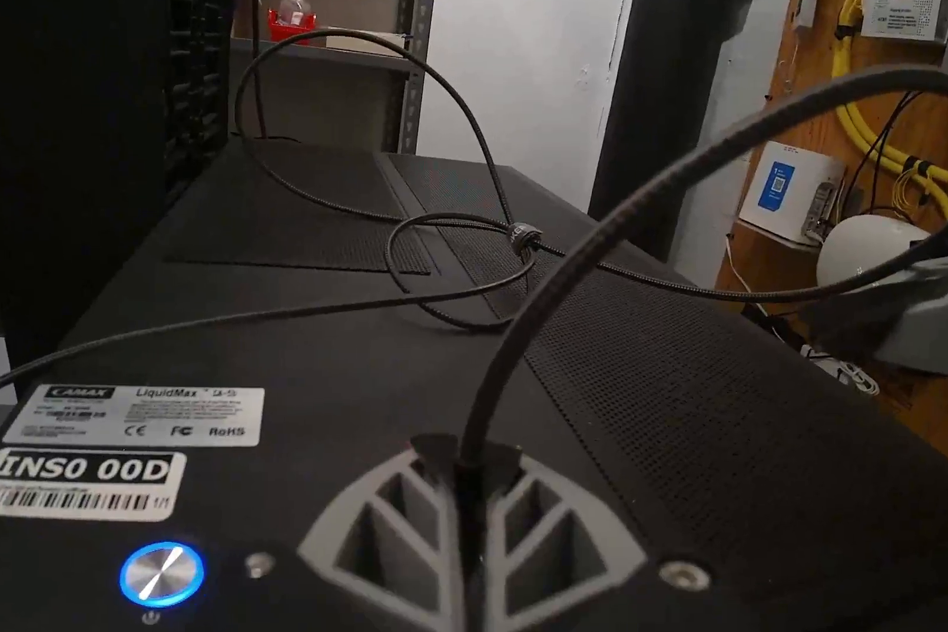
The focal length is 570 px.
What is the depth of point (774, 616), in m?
0.126
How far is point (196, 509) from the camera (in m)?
0.132
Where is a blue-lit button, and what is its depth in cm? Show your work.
Position in the image: (162, 571)
Endpoints: (119, 586), (204, 565)
Apparent span = √((204 - 119)² + (586 - 565)²) = 88 px
True span ≈ 1.8 cm
Depth = focal length · true span / apparent span = 570 · 1.8 / 88 = 11.7 cm
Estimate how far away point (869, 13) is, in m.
1.011
